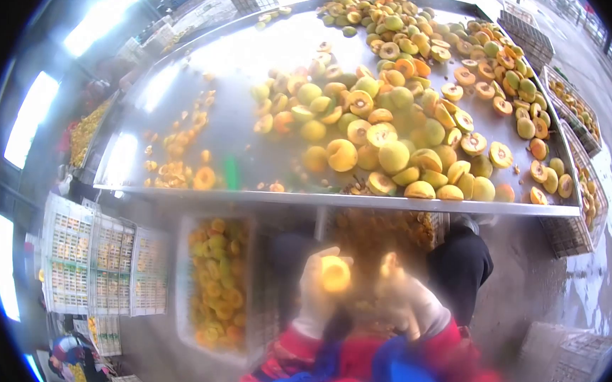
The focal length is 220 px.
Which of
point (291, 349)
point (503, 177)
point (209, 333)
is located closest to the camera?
point (291, 349)

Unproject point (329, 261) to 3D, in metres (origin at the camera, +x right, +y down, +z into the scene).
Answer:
(0.039, 0.123, 0.361)

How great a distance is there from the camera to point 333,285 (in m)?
0.340

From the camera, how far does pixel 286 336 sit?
1.007 ft

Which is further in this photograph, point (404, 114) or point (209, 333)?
point (209, 333)

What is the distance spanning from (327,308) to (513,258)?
0.824m

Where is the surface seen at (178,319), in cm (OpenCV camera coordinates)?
(-51.1, 49.6, 63.7)

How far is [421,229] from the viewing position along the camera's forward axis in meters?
0.599

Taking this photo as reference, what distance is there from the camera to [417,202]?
1.174 feet

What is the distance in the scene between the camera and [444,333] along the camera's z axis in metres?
0.224

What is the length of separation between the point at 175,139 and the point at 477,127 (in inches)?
39.27

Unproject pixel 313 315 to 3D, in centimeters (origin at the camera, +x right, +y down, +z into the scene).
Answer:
(1.0, 20.4, 31.7)

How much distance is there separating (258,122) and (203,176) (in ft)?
0.697

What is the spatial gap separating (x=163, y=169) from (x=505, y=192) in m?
1.042

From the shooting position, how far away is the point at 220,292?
65.2 centimetres

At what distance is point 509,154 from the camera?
324 mm

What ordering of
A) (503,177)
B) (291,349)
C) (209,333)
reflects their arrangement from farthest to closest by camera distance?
1. (209,333)
2. (503,177)
3. (291,349)

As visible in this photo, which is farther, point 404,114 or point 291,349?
point 404,114

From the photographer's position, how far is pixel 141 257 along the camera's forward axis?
868 mm

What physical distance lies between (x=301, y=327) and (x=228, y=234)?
0.535m

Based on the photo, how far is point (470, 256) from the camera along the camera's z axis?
290 mm

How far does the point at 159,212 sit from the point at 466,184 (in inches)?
70.35
